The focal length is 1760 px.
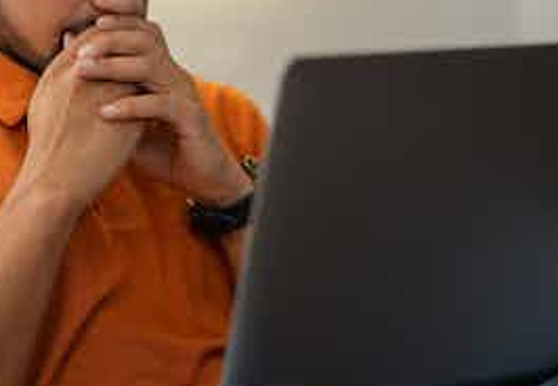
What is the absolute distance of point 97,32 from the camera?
1407mm

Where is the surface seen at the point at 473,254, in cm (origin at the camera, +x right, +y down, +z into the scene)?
(13, 4, 119)

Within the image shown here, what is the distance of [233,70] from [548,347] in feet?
3.33

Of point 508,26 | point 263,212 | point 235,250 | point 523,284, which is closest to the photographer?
point 263,212

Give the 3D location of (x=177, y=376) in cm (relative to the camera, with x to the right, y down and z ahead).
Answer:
(-8, 15, 140)

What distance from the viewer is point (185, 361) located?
1.41 m

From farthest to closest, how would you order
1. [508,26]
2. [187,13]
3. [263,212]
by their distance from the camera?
[508,26] → [187,13] → [263,212]

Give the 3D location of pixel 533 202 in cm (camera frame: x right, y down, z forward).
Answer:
(17, 1, 121)

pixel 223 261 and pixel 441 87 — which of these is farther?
pixel 223 261

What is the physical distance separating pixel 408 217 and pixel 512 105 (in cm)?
11

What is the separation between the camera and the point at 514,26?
2.70 metres

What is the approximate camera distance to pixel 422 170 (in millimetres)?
1122

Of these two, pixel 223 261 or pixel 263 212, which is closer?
pixel 263 212

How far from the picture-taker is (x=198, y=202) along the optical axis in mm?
1479

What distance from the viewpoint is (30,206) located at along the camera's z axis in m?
1.29

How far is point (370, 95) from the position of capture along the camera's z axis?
3.52 feet

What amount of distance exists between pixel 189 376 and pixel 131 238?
0.13 metres

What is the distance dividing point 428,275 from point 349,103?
16 centimetres

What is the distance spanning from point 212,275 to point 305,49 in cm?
90

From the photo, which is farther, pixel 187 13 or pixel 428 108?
pixel 187 13

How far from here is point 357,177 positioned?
1086 mm

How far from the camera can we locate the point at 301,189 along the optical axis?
106cm

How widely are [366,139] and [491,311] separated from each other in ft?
0.71
